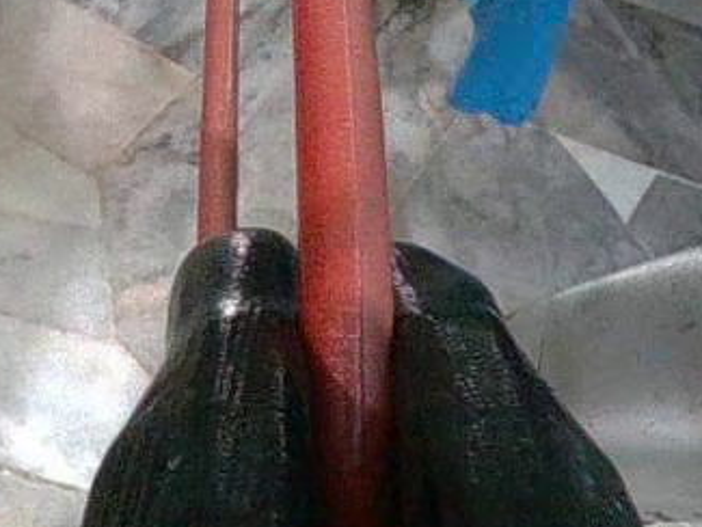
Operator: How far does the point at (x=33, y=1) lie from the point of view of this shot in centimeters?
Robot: approximately 112.4 cm
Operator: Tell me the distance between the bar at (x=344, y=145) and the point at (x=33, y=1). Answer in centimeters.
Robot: approximately 117.6 cm
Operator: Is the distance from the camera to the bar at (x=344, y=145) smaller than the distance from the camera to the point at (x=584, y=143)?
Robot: yes
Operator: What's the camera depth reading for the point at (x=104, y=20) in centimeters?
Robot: approximately 113.2 cm
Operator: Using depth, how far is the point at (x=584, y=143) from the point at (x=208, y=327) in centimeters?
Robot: approximately 118.1 cm
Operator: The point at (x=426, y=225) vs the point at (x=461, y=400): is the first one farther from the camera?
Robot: yes
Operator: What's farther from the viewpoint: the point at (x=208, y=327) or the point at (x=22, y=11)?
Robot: the point at (x=22, y=11)
